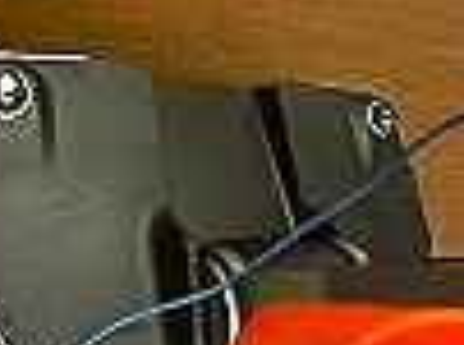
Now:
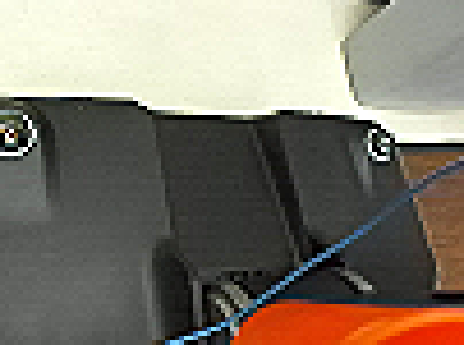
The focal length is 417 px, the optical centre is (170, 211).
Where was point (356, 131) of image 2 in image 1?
[356, 103]
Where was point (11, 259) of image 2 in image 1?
[6, 221]
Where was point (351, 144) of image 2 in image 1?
[351, 117]
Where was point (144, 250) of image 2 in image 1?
[140, 215]
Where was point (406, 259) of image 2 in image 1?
[401, 233]
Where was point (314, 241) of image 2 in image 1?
[310, 209]
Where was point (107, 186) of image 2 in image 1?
[104, 150]
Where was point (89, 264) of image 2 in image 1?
[85, 227]
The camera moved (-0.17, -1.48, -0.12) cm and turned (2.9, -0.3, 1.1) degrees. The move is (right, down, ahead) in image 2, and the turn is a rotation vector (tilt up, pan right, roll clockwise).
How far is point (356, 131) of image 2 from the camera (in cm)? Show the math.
Match in image 1: (356, 103)
Lens distortion: small
Without the rotation = (356, 103) rotated by (-2.9, 0.3, -1.1) degrees = (354, 122)
Shift in y = 122 − 131 = -9 px, too small to triangulate
Depth ≈ 65.6 cm
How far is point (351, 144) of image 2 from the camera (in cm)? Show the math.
Match in image 1: (351, 117)
Lens distortion: small
Without the rotation = (351, 117) rotated by (-2.9, 0.3, -1.1) degrees = (350, 135)
Shift in y = 135 − 144 = -9 px, too small to triangulate
Depth ≈ 64.3 cm
